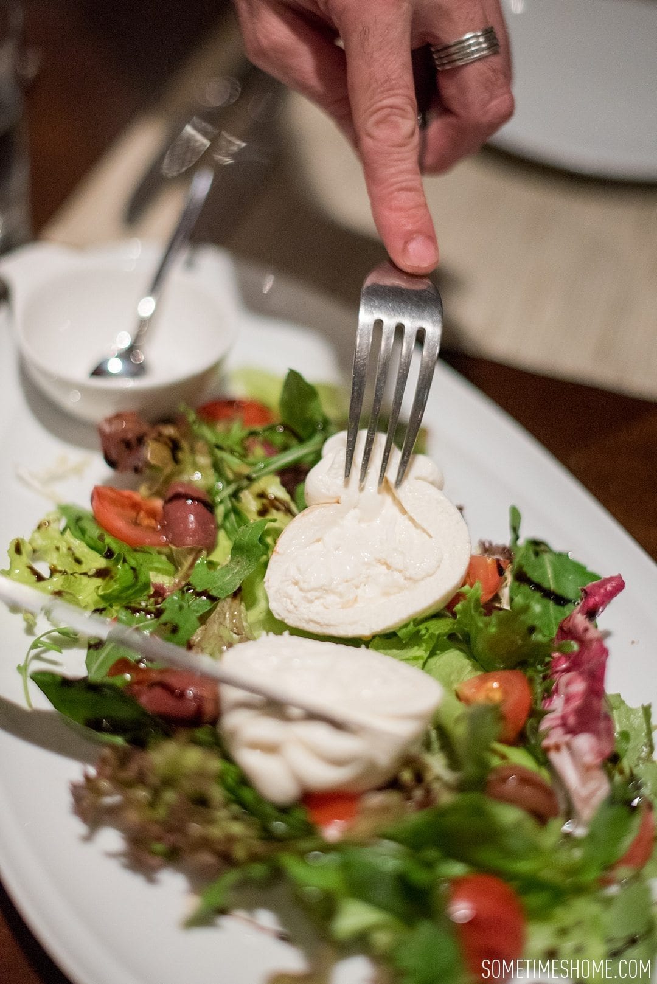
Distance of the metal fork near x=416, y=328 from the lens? roughly 36.5 cm
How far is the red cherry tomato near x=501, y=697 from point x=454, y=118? roughly 20.5 cm
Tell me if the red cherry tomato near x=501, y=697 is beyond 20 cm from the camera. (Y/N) Y
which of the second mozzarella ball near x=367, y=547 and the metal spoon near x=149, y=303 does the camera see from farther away the metal spoon
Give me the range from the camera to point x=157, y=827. roughly 30.7 cm
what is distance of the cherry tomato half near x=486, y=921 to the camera roughly 29.3 cm
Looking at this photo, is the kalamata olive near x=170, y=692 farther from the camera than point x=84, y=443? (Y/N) N
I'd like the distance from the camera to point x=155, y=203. roughly 51.9 cm
